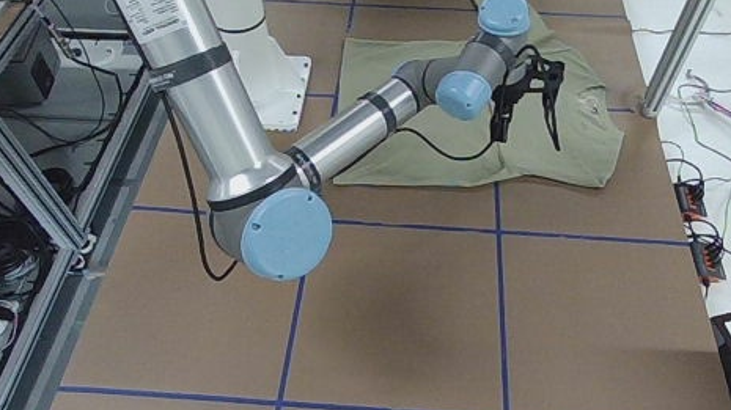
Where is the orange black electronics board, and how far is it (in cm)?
(690, 194), 137.6 cm
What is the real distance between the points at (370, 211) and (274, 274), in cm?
58.9
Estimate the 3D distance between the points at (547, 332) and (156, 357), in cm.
73.4
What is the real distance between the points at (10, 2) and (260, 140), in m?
1.564
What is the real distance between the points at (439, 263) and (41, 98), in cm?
216.4
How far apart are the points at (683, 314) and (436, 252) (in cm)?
49.3
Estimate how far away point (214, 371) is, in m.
1.058
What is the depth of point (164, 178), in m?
1.310
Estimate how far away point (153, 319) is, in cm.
111.8
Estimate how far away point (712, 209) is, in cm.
140.6
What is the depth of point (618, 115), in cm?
144.8
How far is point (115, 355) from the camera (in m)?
1.073
